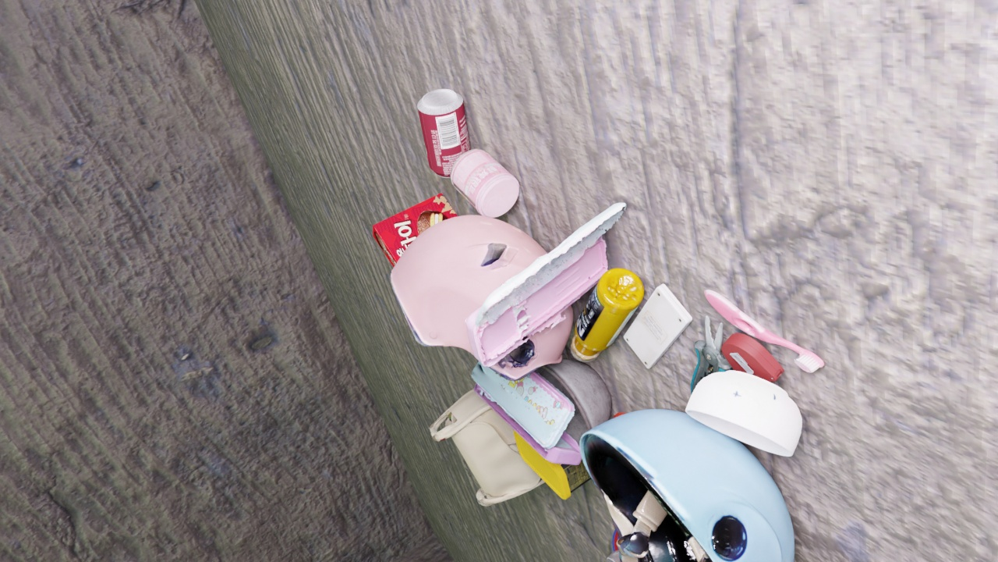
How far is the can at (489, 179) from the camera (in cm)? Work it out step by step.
Opposite edges: (459, 156), (511, 208)
Real size ≈ 10.0 cm
Size in the image = √((511 − 459)² + (208 − 156)²) = 74 px
Focal length ≈ 720 px
Distance = focal length × real size ÷ size in the image = 720 × 10.0 ÷ 74 = 97.3 cm
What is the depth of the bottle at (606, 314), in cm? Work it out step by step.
Opposite edges: (634, 272), (575, 358)
Real size ≈ 12.8 cm
Size in the image = √((634 − 575)² + (358 − 272)²) = 104 px
Distance = focal length × real size ÷ size in the image = 720 × 12.8 ÷ 104 = 88.6 cm
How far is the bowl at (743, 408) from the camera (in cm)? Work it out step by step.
Opposite edges: (693, 388), (801, 434)
Real size ≈ 11.1 cm
Size in the image = √((801 − 693)² + (434 − 388)²) = 117 px
Distance = focal length × real size ÷ size in the image = 720 × 11.1 ÷ 117 = 68.3 cm
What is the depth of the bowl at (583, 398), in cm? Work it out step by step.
Opposite edges: (540, 368), (578, 442)
Real size ≈ 12.1 cm
Size in the image = √((578 − 540)² + (442 − 368)²) = 83 px
Distance = focal length × real size ÷ size in the image = 720 × 12.1 ÷ 83 = 105.0 cm
